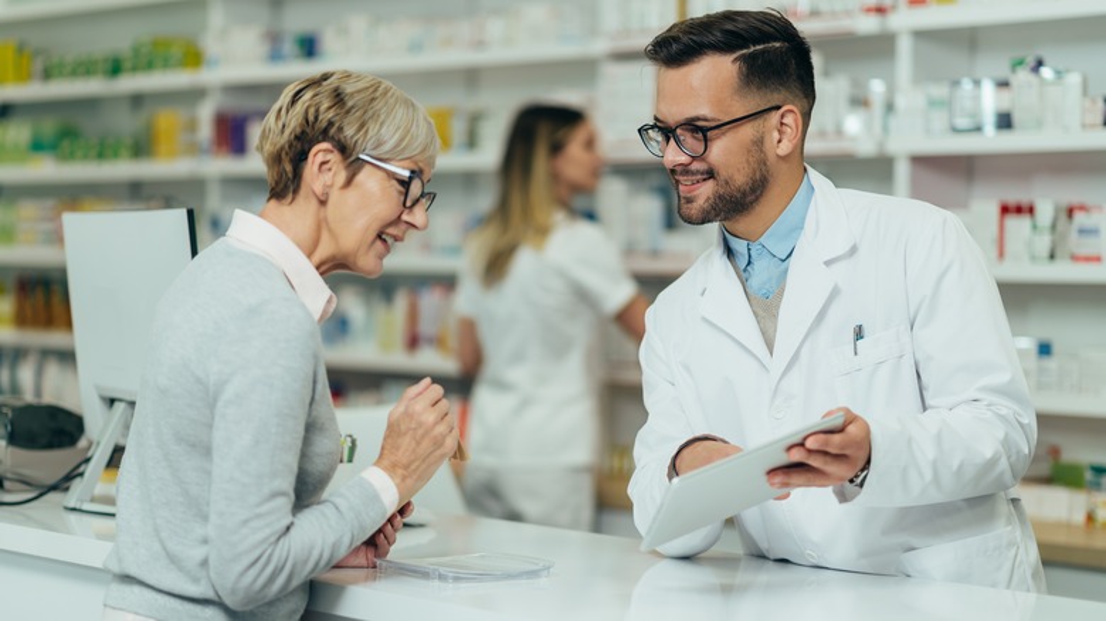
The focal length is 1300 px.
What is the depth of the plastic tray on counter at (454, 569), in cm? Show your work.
Opposite edges: (377, 567), (552, 567)
Physical size: about 27.0 cm
Size in the image = 552 - 377 = 175 px
Distance from the camera = focal length * physical size / size in the image = 1300 * 27.0 / 175 = 200.6 cm
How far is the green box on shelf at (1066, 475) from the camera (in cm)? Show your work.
Opposite edges: (1050, 475), (1086, 475)
Physical size: about 10.8 cm
Size in the image = 1086 - 1050 = 36 px
Distance from the camera = focal length * physical size / size in the image = 1300 * 10.8 / 36 = 390.0 cm
